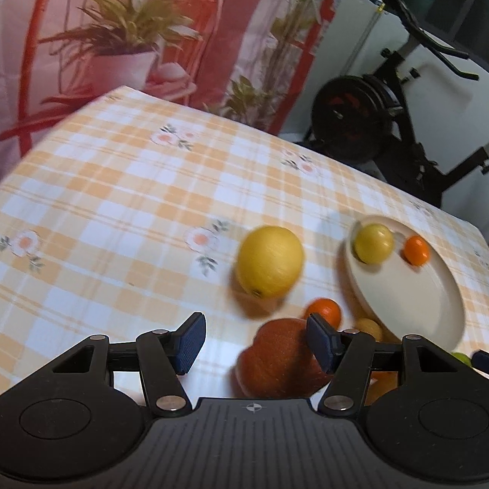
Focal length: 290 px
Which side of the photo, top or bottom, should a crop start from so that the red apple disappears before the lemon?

Bottom.

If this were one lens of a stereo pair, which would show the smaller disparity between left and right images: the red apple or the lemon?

The lemon.

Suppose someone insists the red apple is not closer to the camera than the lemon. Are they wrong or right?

Wrong.

